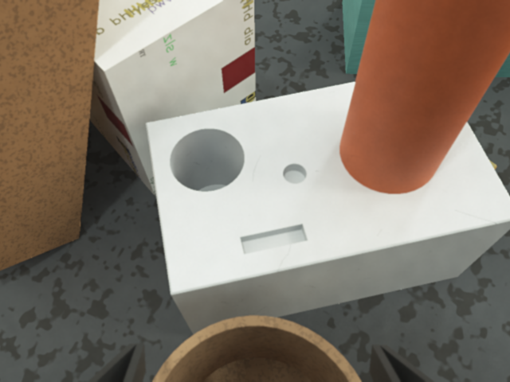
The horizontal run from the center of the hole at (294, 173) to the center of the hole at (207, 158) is 3 cm.
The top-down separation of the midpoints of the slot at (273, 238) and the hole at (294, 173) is 2 cm.
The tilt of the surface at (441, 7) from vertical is 0 deg.
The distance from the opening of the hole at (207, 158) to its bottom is 4 cm.
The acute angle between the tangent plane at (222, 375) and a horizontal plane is 0 deg.
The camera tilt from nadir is 29 deg.
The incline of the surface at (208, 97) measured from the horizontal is 90 deg.
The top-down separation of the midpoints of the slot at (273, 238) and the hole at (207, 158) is 3 cm.
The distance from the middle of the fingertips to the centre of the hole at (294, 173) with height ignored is 6 cm.
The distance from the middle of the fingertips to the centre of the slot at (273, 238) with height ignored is 3 cm.
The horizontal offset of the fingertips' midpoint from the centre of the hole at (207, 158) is 6 cm.
